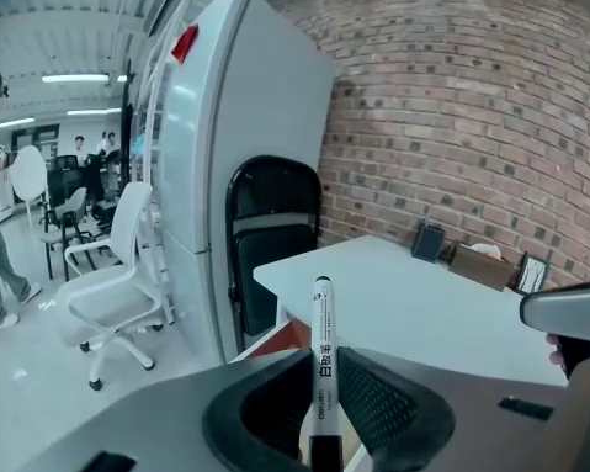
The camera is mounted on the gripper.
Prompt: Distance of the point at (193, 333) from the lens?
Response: 31.3 inches

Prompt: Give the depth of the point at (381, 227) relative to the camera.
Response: 29.4 inches

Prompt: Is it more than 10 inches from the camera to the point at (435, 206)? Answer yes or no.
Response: Yes

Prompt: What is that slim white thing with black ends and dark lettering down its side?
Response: It's a whiteboard marker.

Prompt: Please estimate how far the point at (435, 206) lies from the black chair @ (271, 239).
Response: 25.0 inches

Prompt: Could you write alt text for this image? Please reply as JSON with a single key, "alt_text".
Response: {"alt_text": "Wrist-camera view of a gripper holding a marker near a white table and a brick wall, with an office area in the background."}

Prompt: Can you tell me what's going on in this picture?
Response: A gripper holds an upright marker in front of a white table by a brick wall, with a tall pale cabinet, chairs and a few people in an office space to the left.

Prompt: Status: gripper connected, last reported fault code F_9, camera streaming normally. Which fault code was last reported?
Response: The last reported fault code was F_9.

